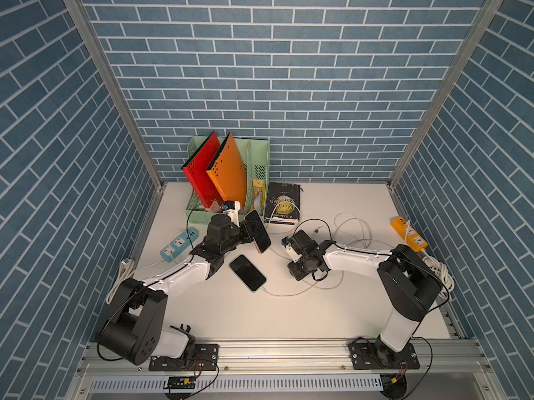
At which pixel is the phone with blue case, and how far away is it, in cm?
(252, 278), 91.3 cm
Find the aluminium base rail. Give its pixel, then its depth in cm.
(279, 371), 73.7 cm
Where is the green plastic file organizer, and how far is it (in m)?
(254, 154), 1.069 m
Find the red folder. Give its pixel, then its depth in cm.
(196, 168), 88.7 cm
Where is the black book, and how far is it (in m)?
(283, 207), 1.102 m
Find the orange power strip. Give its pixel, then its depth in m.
(401, 225), 1.044 m
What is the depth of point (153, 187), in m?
1.242
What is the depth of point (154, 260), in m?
0.949
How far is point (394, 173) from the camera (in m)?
1.237
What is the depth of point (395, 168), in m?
1.205
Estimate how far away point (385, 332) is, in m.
0.631
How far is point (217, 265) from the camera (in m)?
0.659
